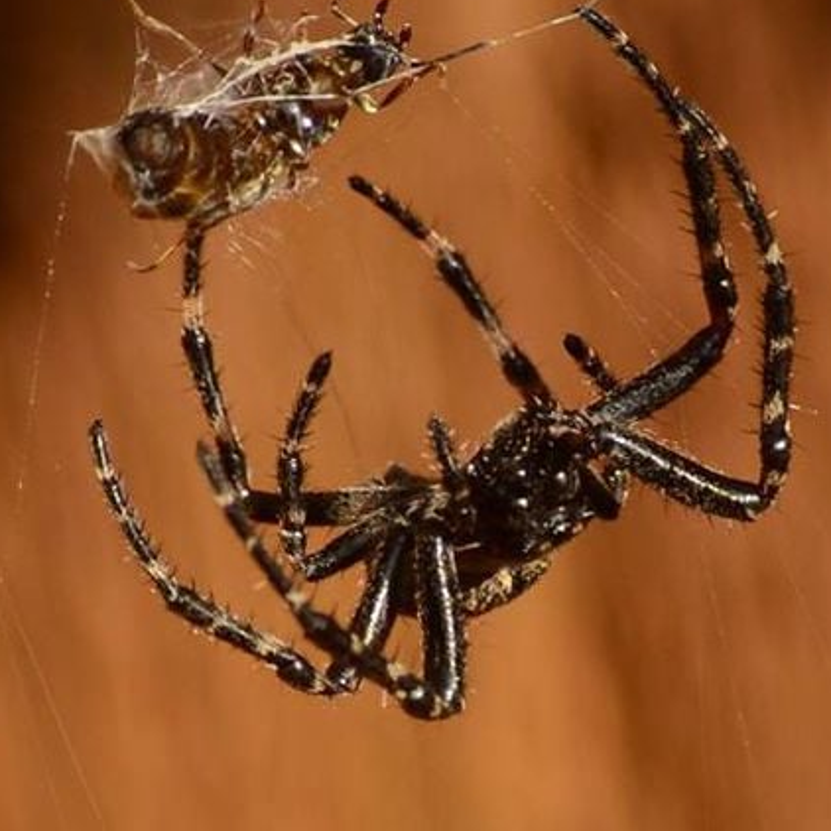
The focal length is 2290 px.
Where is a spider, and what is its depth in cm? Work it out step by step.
Pixel: (491, 487)
Opposite edges: (207, 629), (786, 268)
Span in pixels = √((786 - 207)² + (629 - 268)²) = 682 px
Actual span ≈ 2.3 cm
Depth = focal length × actual span / span in pixels = 2290 × 2.3 / 682 = 7.7 cm
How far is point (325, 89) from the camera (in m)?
0.075
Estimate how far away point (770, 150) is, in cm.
9.4
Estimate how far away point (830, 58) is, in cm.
9.2
